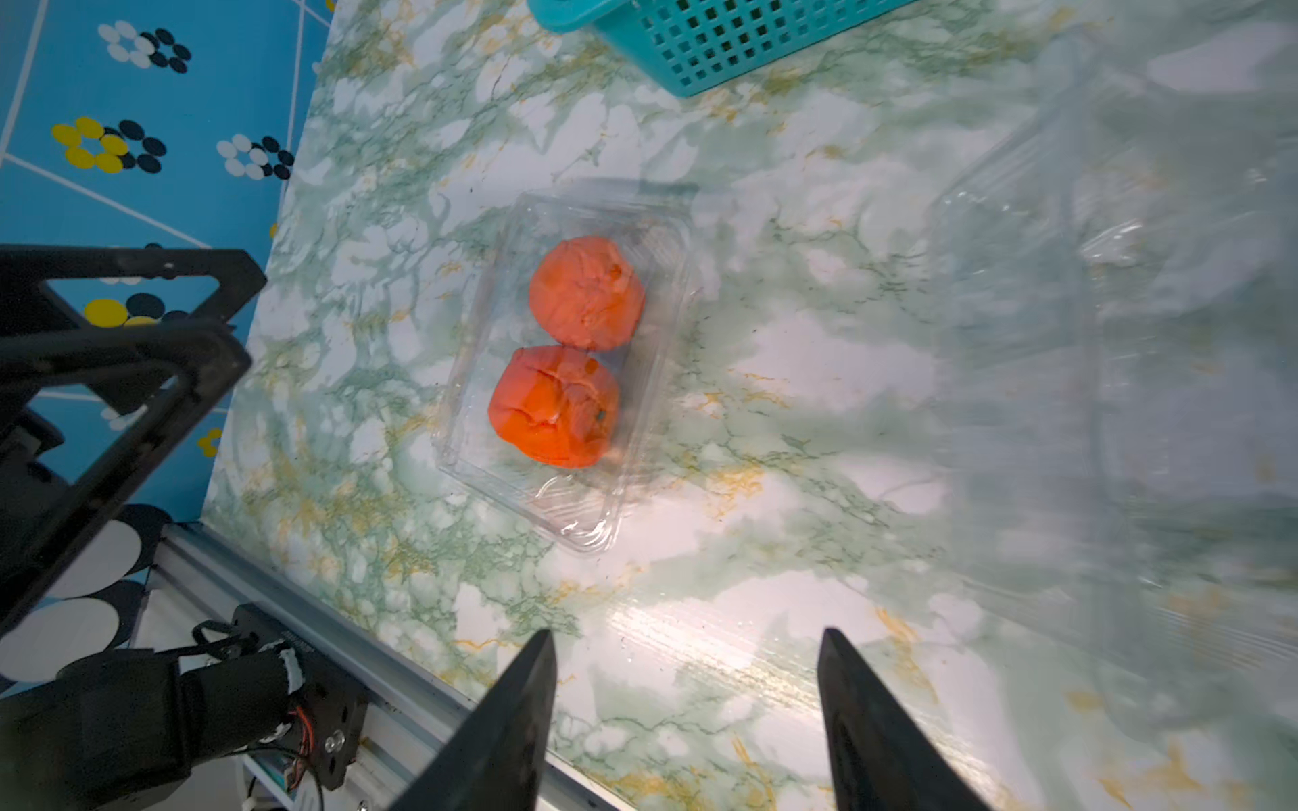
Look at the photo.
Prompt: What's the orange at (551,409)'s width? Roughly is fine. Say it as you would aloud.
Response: Seventy-one millimetres

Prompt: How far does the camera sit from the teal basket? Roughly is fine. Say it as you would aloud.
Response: Two hundred sixty-one millimetres

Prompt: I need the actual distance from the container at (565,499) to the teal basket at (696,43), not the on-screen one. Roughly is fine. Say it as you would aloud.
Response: Two hundred seventy millimetres

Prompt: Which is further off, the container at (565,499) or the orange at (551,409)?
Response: The container

